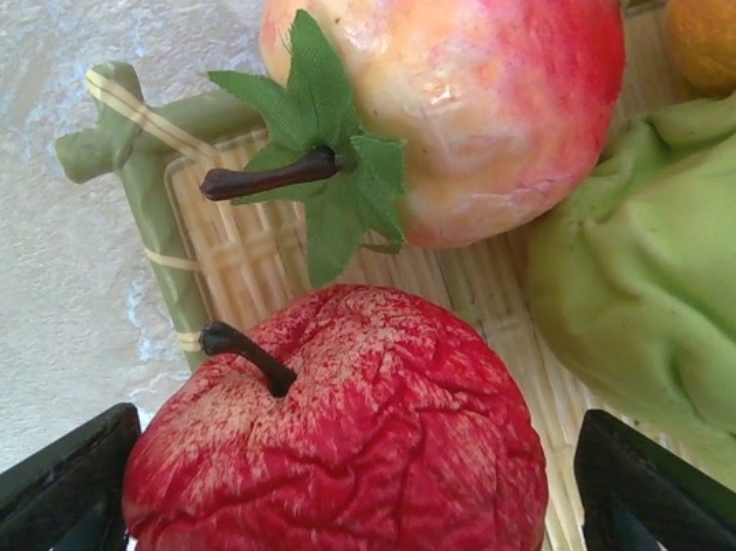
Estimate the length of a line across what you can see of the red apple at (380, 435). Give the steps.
True span ~ 5.8 cm
Opposite edges: (143, 435), (537, 435)
Span in the image = 537 - 143 = 394 px
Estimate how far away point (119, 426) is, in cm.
8.4
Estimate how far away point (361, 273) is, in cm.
12.3
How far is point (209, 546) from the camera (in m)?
0.064
